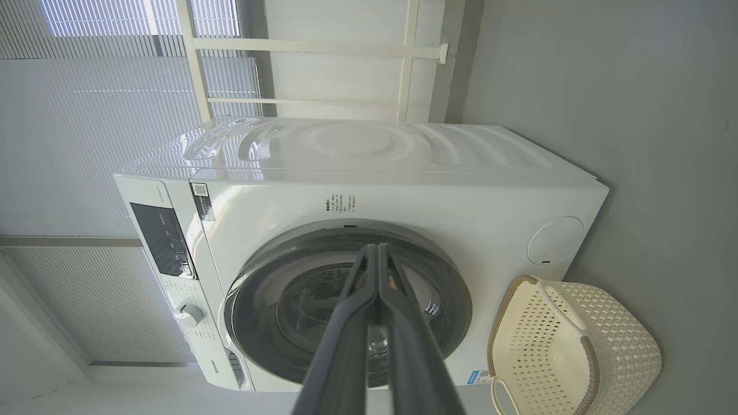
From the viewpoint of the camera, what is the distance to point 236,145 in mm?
518

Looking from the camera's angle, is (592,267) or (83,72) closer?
(592,267)

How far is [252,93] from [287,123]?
51.6cm

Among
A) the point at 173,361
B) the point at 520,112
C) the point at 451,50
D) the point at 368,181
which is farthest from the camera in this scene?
the point at 173,361

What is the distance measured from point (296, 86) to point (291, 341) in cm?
87.0

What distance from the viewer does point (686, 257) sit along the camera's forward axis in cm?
33.1

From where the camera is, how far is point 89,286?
144.4 cm

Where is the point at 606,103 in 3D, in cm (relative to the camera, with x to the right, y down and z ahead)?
(38.2, -16.8, 44.4)

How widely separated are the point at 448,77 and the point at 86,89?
134.1cm

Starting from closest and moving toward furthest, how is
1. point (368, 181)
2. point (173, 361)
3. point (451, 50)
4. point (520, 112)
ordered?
point (368, 181) → point (520, 112) → point (451, 50) → point (173, 361)

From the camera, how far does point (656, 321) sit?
14.37 inches

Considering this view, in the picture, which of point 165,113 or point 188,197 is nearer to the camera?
point 188,197

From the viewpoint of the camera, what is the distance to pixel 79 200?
3.977 feet

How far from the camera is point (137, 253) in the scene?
1371mm

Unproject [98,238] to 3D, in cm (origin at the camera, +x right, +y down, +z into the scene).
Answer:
(-132.0, 15.8, 130.6)

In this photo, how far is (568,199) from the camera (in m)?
0.42

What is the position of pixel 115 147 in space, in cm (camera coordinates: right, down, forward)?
(-105.0, -24.1, 111.2)

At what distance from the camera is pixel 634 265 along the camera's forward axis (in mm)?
402

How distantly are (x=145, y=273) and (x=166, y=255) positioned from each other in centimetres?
128.5

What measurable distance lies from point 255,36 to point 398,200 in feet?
2.99

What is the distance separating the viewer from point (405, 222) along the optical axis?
0.43 metres

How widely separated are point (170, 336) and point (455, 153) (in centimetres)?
200.2

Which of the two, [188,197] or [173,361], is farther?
[173,361]
